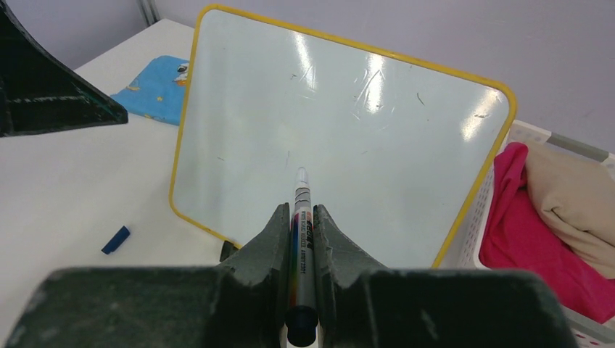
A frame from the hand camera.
<question>From the camera's point of view, is the point at (473, 256) or the point at (531, 296) farther away?
(1) the point at (531, 296)
(2) the point at (473, 256)</question>
<answer>2</answer>
<question>From the camera's point of view, is the point at (38, 220) or the point at (428, 193) farther away?
(1) the point at (38, 220)
(2) the point at (428, 193)</question>
<answer>1</answer>
<question>From the camera's point of view, is the point at (479, 105) or the point at (205, 129) farther away?
(1) the point at (479, 105)
(2) the point at (205, 129)</question>
<answer>2</answer>
